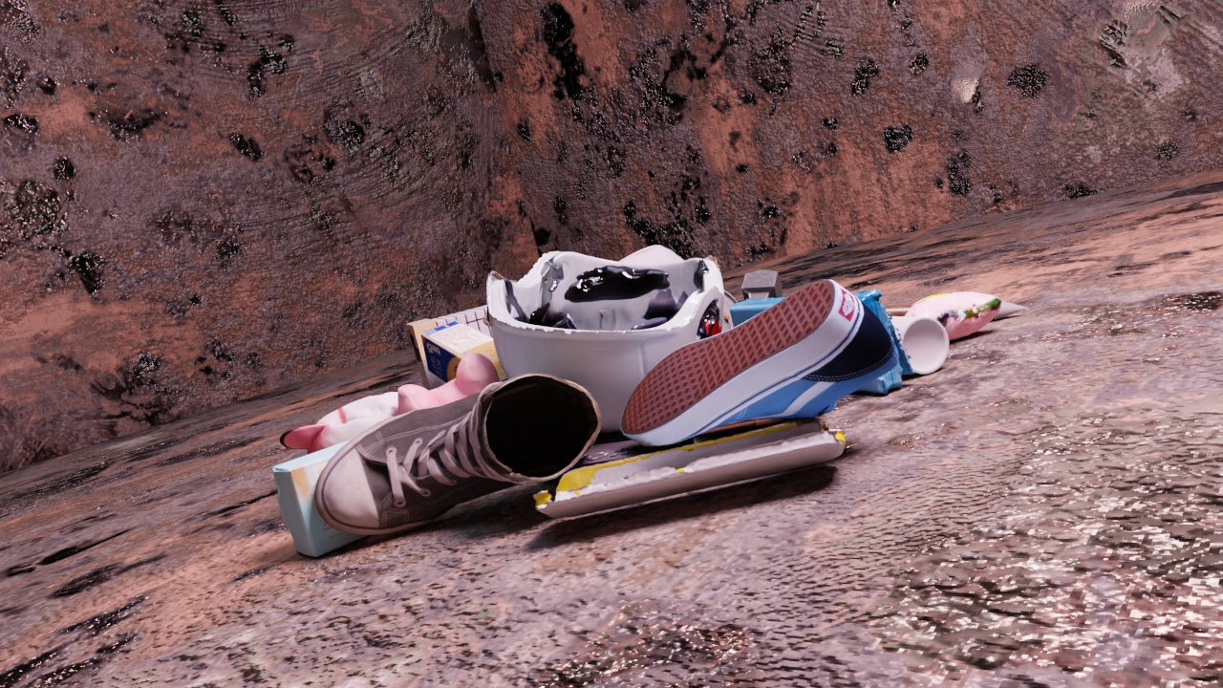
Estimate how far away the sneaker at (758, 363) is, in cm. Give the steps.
Opposite edges: (628, 438), (875, 315)
Real size across the view ≈ 21.1 cm
Size in pixels = √((875 − 628)² + (438 − 315)²) = 276 px
Focal length ≈ 880 px
Depth = focal length × real size ÷ size in pixels = 880 × 21.1 ÷ 276 = 67.3 cm
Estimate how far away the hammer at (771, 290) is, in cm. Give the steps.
Opposite edges: (731, 307), (1026, 307)
Real size across the view ≈ 34.2 cm
Size in pixels = 1026 − 731 = 295 px
Depth = focal length × real size ÷ size in pixels = 880 × 34.2 ÷ 295 = 102.0 cm
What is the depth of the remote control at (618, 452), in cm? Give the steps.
Opposite edges: (574, 466), (675, 446)
Real size across the view ≈ 8.5 cm
Size in pixels = √((675 − 574)² + (466 − 446)²) = 103 px
Depth = focal length × real size ÷ size in pixels = 880 × 8.5 ÷ 103 = 72.6 cm
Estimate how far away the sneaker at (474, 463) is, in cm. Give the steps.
Opposite edges: (316, 505), (597, 407)
Real size across the view ≈ 22.7 cm
Size in pixels = √((597 − 316)² + (505 − 407)²) = 298 px
Depth = focal length × real size ÷ size in pixels = 880 × 22.7 ÷ 298 = 67.0 cm
